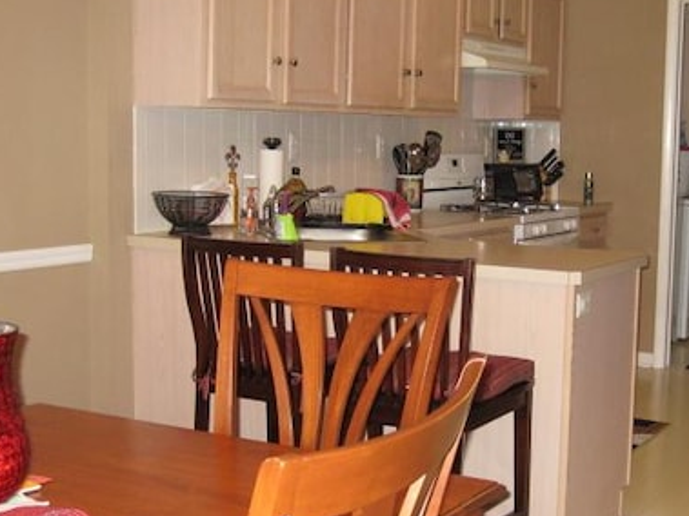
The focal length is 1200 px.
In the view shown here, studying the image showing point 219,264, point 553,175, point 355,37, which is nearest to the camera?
point 219,264

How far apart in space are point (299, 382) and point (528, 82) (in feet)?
10.9

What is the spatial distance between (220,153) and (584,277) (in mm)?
1718

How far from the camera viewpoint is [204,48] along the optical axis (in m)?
3.97

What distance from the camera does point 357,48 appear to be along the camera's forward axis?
15.6 feet

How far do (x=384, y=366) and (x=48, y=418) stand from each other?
1.99 feet

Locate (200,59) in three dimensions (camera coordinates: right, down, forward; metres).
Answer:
(-0.47, -0.65, 3.97)

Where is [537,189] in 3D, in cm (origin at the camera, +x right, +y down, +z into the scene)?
(104, -37, 642)

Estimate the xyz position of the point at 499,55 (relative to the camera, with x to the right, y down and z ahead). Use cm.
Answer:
(74, -98, 577)

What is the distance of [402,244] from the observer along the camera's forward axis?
3.95m

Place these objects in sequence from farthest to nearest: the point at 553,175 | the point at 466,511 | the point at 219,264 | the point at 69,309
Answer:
the point at 553,175 > the point at 69,309 > the point at 219,264 > the point at 466,511

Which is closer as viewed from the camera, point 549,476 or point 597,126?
point 549,476

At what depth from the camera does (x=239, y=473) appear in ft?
6.03

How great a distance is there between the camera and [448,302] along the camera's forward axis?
6.68 ft

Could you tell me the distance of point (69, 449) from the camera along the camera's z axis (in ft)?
6.44

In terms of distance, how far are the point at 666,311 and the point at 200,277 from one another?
399 centimetres

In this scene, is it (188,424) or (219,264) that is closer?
(219,264)

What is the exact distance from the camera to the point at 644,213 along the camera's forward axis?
6.61 metres

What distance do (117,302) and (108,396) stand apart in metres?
0.33

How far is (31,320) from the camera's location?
151 inches

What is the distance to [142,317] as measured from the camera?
4045mm

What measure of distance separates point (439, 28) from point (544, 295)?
86.8 inches

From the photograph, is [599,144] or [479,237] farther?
[599,144]
